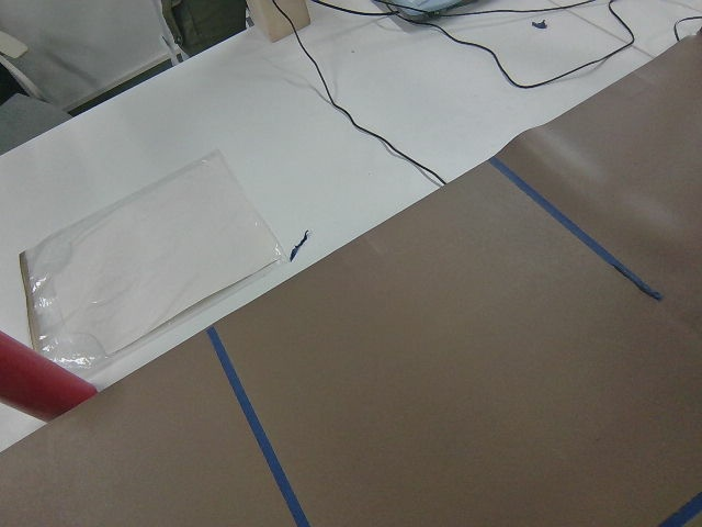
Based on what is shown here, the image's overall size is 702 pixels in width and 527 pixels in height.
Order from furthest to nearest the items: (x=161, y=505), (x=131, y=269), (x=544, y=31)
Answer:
(x=544, y=31)
(x=131, y=269)
(x=161, y=505)

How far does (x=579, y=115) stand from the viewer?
2.156 ft

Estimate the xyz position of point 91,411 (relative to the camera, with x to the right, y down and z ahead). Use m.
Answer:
(-0.282, 0.157, 0.553)

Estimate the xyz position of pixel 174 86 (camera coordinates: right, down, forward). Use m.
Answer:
(-0.355, -0.363, 1.026)

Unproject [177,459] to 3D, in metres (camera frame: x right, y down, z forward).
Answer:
(-0.174, 0.192, 0.508)

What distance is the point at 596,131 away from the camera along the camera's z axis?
0.639 metres

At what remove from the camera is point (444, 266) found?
0.574 m

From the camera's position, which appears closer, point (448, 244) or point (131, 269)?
point (448, 244)

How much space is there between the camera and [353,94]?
0.919m

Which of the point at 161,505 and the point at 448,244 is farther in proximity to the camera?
the point at 448,244

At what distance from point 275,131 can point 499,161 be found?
42.7 centimetres

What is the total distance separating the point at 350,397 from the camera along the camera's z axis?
51.1 cm

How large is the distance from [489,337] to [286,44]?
2.575 ft

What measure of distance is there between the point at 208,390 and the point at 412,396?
0.708 feet

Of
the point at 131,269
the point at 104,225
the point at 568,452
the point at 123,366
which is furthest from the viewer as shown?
the point at 104,225

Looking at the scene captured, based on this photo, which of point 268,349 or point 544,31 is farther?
point 544,31

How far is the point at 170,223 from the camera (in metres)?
0.825

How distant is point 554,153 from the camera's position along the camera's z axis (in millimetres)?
631

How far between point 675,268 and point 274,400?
0.433m

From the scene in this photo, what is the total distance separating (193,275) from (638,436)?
0.595 metres

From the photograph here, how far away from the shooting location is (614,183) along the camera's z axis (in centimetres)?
59.1

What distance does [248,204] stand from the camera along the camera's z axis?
81.8 cm

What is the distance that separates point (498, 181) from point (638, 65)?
428 mm
